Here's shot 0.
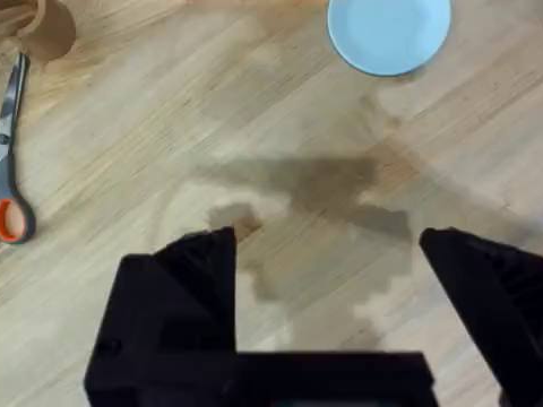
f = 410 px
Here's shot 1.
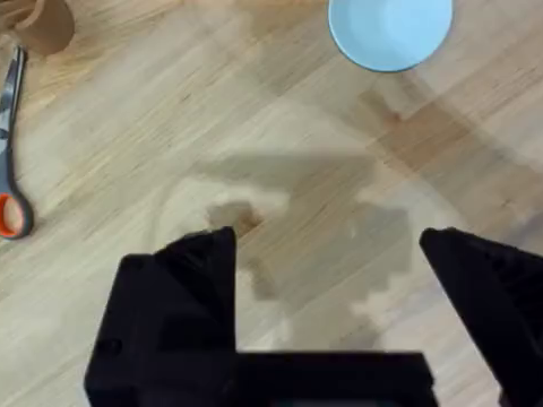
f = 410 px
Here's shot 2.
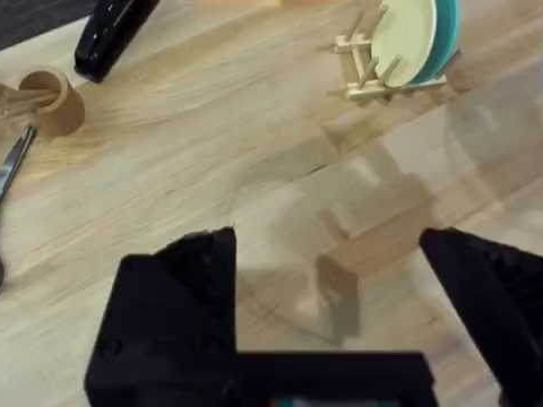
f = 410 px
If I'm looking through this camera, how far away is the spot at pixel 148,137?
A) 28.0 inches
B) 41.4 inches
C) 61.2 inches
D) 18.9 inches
D) 18.9 inches
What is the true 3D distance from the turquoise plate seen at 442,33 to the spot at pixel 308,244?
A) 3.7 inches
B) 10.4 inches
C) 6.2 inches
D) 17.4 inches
B) 10.4 inches
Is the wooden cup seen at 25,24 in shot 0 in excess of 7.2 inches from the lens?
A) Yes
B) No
A) Yes
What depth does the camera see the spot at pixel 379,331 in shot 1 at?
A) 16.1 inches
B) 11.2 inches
A) 16.1 inches
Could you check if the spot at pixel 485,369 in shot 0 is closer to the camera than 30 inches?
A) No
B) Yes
B) Yes
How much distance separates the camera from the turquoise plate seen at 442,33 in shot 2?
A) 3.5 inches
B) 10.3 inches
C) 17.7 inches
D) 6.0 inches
C) 17.7 inches
